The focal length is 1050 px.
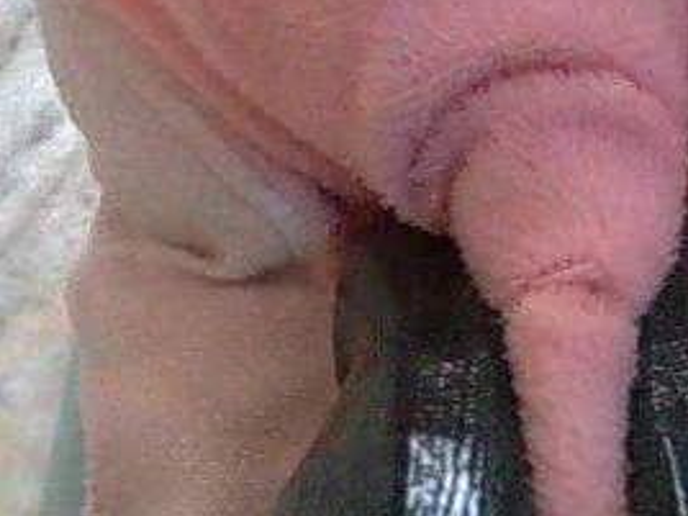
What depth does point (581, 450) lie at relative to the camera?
0.062 metres

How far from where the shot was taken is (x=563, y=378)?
6.2 centimetres

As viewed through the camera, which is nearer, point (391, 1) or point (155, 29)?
point (391, 1)

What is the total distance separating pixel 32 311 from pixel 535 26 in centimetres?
40.3

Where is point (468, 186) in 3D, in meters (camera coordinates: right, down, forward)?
(0.008, -0.005, 0.069)

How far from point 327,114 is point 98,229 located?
0.070 meters

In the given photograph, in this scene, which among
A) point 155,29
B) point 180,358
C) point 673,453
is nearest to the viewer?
point 673,453

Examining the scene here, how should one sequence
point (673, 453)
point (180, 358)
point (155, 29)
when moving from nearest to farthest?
point (673, 453) < point (155, 29) < point (180, 358)

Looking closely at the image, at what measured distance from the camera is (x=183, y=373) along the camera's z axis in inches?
4.86

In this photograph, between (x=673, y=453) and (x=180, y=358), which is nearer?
(x=673, y=453)

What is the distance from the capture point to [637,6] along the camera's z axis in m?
0.071

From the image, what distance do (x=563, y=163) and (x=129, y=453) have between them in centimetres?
7.4

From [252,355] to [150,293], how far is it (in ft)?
0.061

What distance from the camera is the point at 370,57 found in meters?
0.071

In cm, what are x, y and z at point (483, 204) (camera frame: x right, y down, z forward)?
(0.9, -0.4, 6.8)

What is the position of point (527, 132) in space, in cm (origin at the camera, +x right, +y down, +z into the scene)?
(1.2, -0.8, 6.7)

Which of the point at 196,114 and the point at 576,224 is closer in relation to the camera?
the point at 576,224

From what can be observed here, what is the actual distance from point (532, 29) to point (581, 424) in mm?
26

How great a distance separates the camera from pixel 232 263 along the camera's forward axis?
0.122m

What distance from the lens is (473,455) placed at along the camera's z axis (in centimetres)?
6.1

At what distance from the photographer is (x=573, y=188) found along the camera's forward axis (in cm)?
6.5

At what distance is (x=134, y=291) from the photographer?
0.132m
